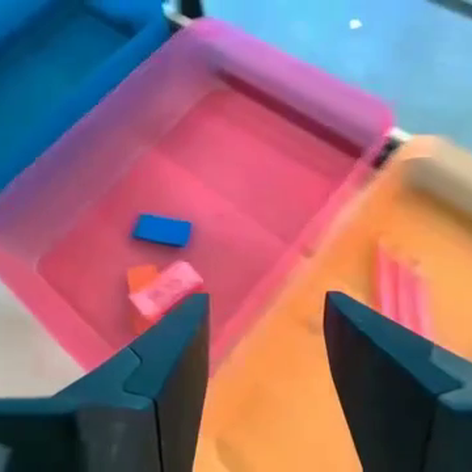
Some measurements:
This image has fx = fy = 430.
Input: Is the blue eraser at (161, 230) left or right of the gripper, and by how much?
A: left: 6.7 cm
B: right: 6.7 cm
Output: A: left: 6.7 cm
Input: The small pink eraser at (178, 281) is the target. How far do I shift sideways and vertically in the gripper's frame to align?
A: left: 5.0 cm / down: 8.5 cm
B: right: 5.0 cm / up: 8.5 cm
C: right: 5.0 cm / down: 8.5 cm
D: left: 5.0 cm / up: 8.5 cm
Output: A: left: 5.0 cm / down: 8.5 cm
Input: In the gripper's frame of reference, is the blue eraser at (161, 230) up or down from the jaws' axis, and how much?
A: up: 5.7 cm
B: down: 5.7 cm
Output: B: down: 5.7 cm
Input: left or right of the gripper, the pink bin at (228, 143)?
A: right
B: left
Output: B: left
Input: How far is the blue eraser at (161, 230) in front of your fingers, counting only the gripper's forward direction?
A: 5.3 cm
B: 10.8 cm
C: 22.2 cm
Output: C: 22.2 cm
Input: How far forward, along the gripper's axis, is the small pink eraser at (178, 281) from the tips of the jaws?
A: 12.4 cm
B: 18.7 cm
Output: B: 18.7 cm
